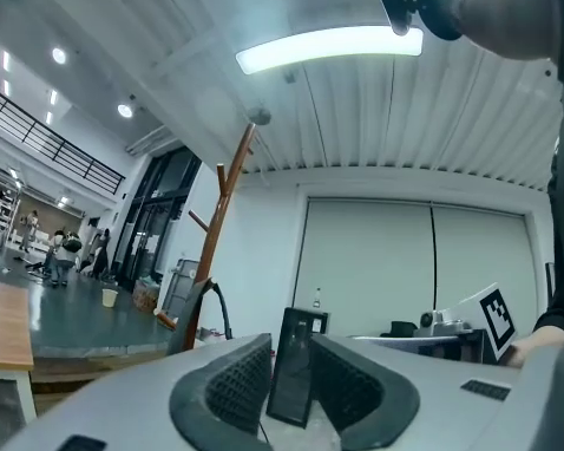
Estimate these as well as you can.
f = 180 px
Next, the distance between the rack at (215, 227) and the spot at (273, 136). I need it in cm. 195.8 centimetres
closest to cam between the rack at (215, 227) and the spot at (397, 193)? Should be the rack at (215, 227).
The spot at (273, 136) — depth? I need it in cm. The spot at (273, 136) sits about 210.5 centimetres away.
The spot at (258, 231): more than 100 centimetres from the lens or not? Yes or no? Yes.
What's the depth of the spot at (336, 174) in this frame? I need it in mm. Looks like 2351 millimetres.
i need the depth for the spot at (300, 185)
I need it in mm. Maybe 2526 millimetres.
